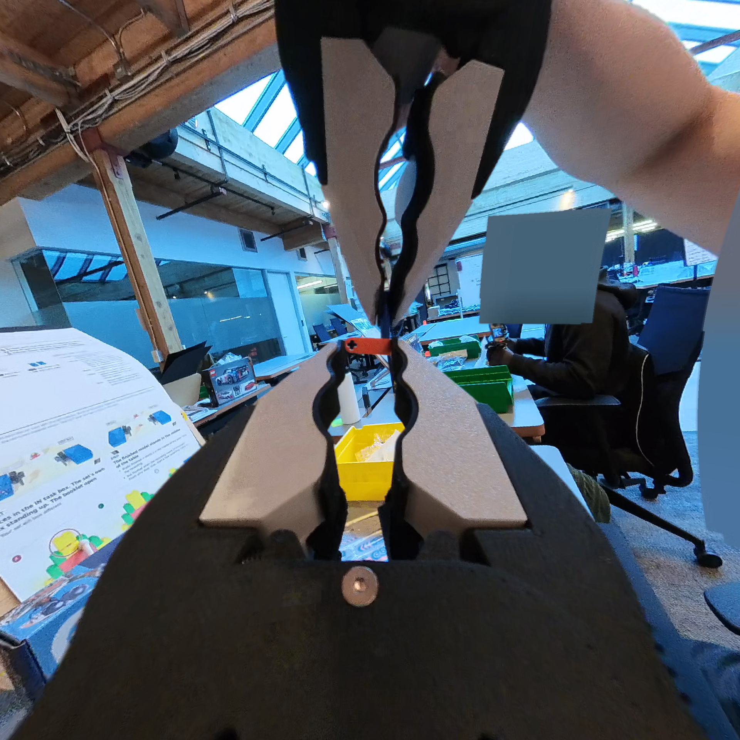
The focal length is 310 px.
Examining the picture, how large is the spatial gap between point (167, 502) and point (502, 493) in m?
0.073

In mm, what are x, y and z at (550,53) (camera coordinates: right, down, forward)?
(113, -198, 194)

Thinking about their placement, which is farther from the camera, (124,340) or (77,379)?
(124,340)

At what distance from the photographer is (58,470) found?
38.3cm

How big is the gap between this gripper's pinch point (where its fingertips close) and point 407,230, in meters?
0.052

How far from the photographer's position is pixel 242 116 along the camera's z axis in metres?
4.551

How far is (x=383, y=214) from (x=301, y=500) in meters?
0.109

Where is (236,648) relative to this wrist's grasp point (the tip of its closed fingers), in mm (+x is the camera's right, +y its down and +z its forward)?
(-18, 54, -109)

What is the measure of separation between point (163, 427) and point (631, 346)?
1.387m

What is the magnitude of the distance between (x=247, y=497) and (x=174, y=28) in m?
3.304

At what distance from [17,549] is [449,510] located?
0.493 metres

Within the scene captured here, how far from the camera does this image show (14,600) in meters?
0.308

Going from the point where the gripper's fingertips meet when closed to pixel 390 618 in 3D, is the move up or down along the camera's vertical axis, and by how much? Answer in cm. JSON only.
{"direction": "down", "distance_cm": 5.2}

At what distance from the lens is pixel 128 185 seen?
281.1cm

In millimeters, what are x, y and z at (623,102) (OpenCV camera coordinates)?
(174, -184, 213)

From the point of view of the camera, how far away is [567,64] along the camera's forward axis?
198 mm

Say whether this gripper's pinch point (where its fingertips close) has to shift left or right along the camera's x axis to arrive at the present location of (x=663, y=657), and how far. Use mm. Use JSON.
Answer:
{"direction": "right", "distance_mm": 295}

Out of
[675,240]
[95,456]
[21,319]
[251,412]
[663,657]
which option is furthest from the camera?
[675,240]

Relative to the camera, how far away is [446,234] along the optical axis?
13.2 centimetres

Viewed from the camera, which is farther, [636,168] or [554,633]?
[636,168]

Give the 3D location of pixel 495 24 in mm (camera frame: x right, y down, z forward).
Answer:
(41, -115, 103)

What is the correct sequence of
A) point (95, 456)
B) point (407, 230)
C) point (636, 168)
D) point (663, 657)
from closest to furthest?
1. point (407, 230)
2. point (636, 168)
3. point (663, 657)
4. point (95, 456)

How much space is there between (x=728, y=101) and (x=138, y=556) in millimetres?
414

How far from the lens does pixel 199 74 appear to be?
7.189ft

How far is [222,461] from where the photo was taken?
0.077m

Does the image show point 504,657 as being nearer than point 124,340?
Yes

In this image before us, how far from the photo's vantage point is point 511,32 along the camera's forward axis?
0.342ft
